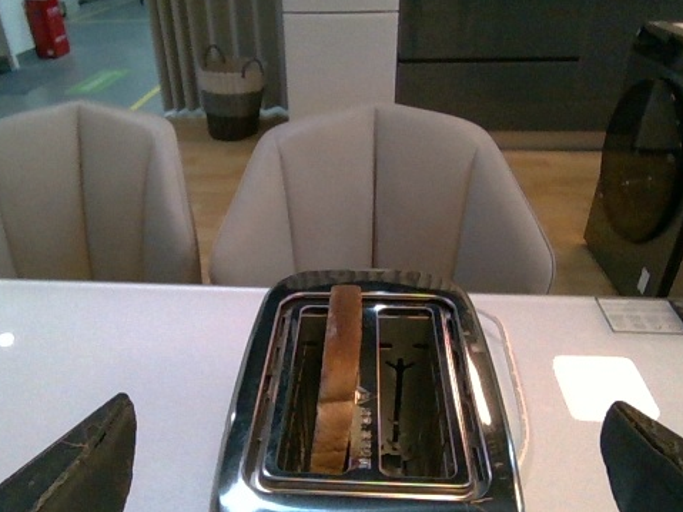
Q1. The bread @ (338, 387) — how far ahead of the fingertips along the approach axis?
A1. about 5.8 in

Q2. Does the hand's line of travel pass the bread @ (338, 387) at a distance of 2 in or less? Yes or no?
A2. no

